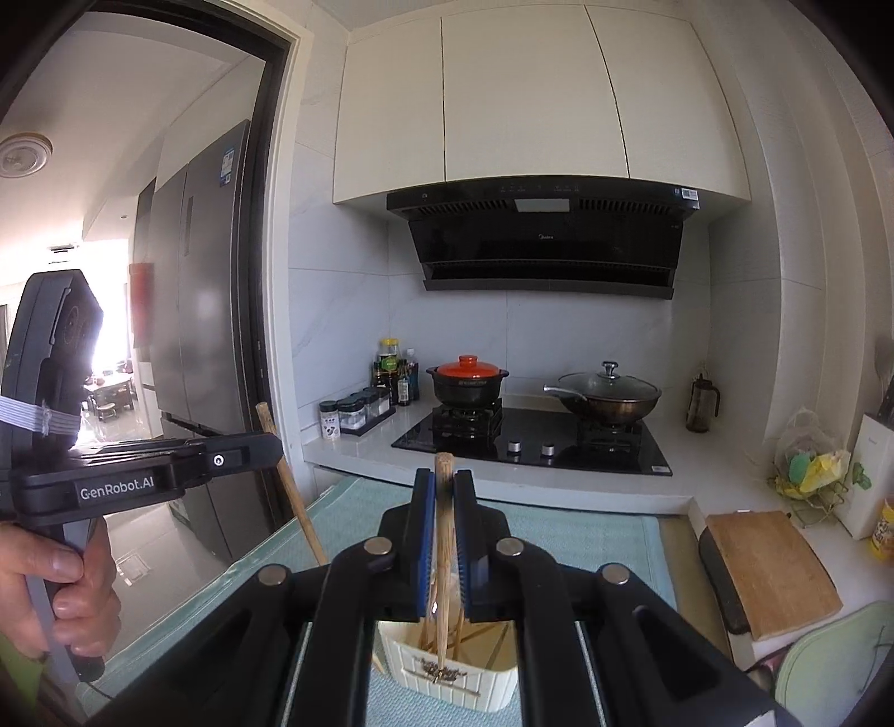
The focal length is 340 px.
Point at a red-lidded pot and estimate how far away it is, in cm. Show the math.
Location: (467, 382)
Endpoints: (433, 381), (501, 381)
Span in pixels = 501 - 433 = 68 px
Physical span ~ 20.2 cm
Depth = focal length * physical span / span in pixels = 340 * 20.2 / 68 = 101.0 cm
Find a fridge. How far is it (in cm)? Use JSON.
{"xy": [196, 359], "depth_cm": 99.2}
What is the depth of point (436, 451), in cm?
90.0
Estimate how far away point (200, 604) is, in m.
0.390
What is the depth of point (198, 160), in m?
0.833
